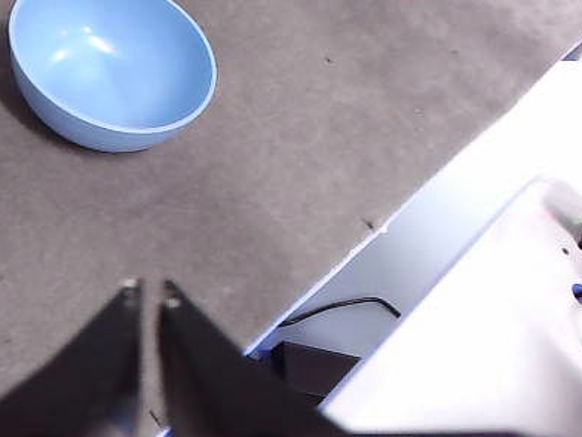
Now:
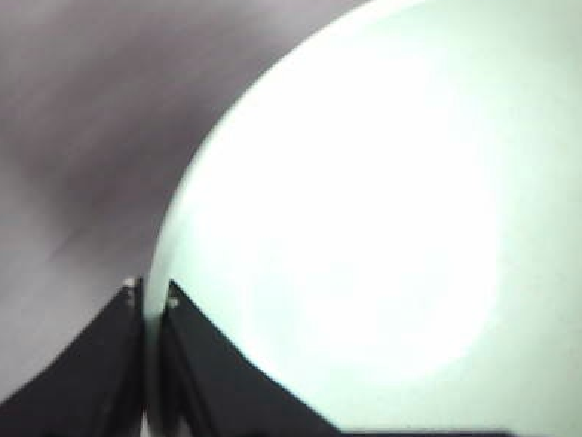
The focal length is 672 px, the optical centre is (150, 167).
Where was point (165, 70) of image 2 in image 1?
out of view
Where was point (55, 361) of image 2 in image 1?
on the gripper
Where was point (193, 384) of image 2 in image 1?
on the gripper
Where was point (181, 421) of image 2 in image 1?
on the gripper
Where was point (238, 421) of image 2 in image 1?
on the gripper
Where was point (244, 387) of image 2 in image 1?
on the gripper
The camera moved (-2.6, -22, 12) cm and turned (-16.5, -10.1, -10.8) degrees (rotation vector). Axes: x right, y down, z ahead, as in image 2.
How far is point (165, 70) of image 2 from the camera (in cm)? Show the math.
In image 1: out of view, so can't triangulate
Depth ≈ 32.0 cm
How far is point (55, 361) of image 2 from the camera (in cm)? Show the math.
In image 1: it moves with the camera, so can't triangulate
Depth ≈ 9.7 cm
